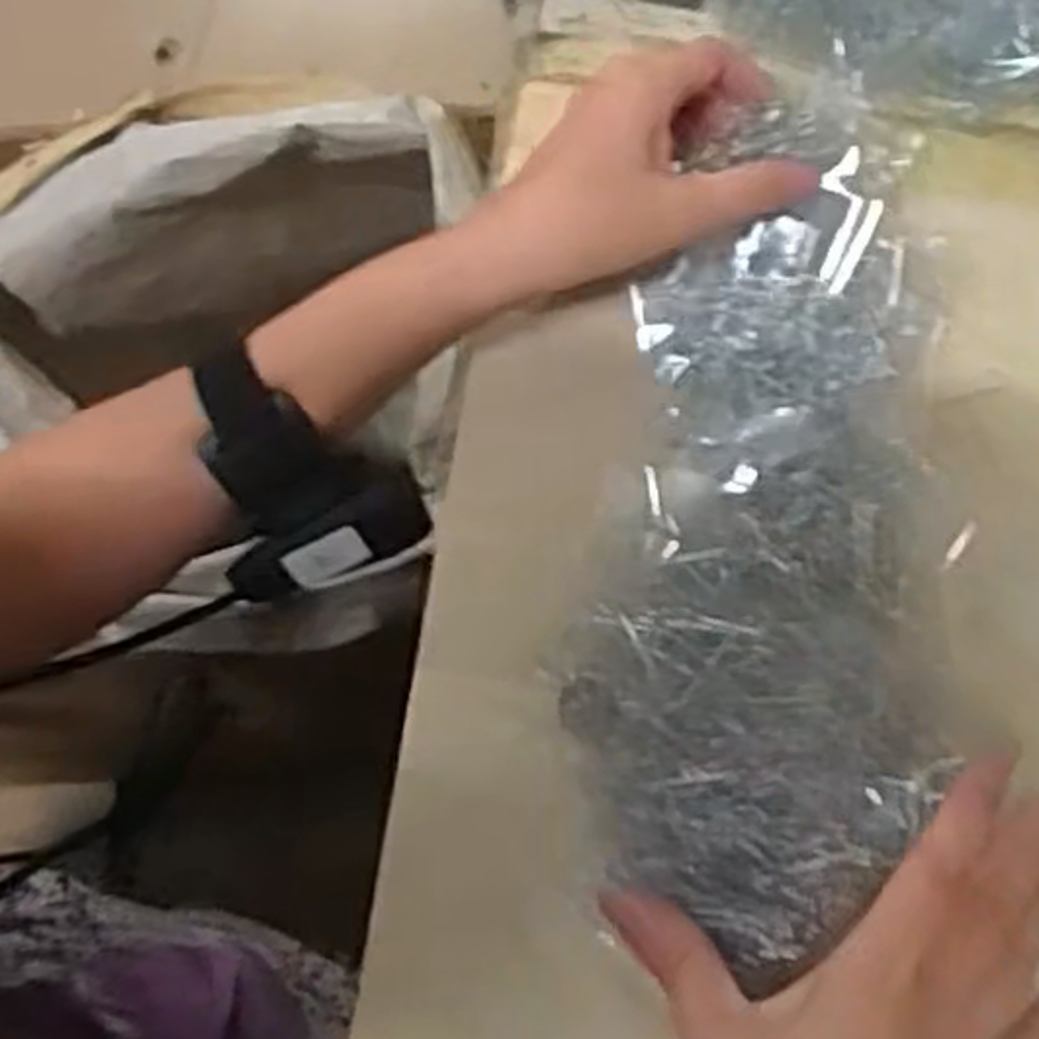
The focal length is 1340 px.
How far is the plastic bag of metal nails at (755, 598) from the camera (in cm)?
44.3
